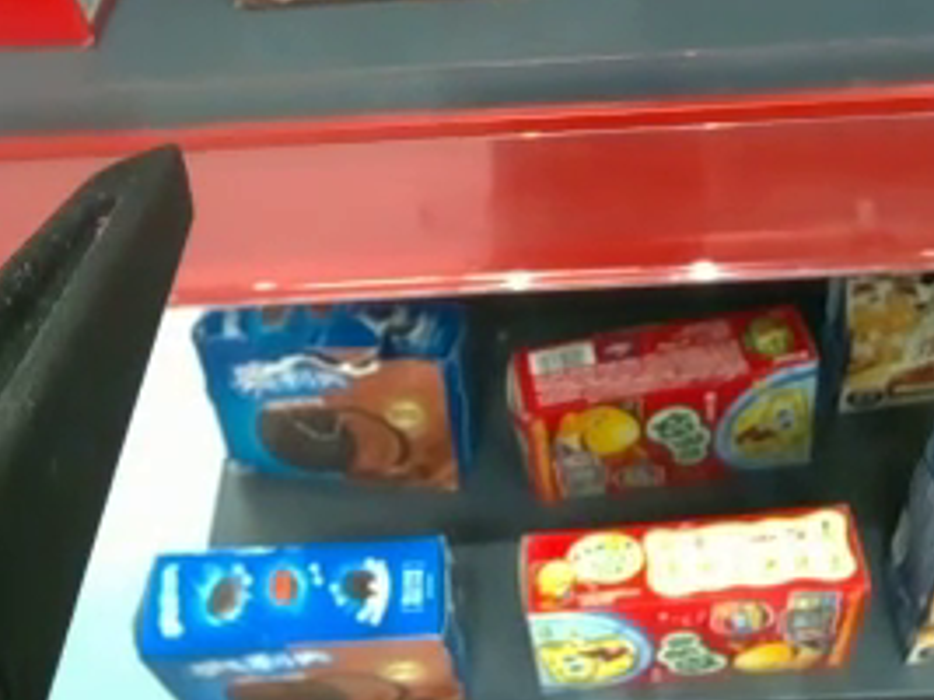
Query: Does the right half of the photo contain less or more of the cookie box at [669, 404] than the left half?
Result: more
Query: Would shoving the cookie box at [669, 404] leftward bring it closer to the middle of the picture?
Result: yes
